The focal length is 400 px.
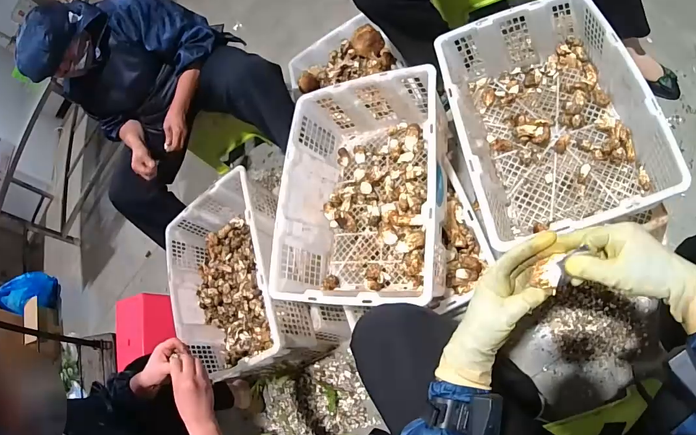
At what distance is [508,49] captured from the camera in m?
0.784

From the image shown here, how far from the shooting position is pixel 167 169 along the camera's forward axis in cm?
128.6

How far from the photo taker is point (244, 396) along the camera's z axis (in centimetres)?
111.8

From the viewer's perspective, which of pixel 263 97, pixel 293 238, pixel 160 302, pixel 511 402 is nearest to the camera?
pixel 511 402

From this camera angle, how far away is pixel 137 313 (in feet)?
4.050

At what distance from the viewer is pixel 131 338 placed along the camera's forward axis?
122.8 centimetres

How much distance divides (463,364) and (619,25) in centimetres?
82.1

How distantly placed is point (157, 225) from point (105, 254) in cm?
154.7

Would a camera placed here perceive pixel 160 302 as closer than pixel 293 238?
No

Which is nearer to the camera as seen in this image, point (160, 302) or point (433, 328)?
point (433, 328)

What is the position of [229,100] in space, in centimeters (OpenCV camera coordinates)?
(-31.1, -29.3, 96.0)

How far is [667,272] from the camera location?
0.292 metres

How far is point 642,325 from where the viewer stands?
0.674 m

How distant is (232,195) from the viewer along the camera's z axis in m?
1.073

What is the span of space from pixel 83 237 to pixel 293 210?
2811mm

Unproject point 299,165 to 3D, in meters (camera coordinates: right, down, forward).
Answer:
(-0.113, -0.118, 0.909)

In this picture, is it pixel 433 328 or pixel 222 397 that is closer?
pixel 433 328

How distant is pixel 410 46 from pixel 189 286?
0.875 metres

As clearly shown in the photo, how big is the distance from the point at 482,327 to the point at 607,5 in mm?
769

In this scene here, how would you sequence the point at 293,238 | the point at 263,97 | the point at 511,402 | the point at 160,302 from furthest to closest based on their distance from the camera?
the point at 160,302 > the point at 263,97 > the point at 293,238 > the point at 511,402

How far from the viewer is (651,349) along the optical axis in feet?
2.152

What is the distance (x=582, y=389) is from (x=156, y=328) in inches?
47.28

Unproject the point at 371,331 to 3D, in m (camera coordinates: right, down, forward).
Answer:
(0.030, 0.160, 0.544)
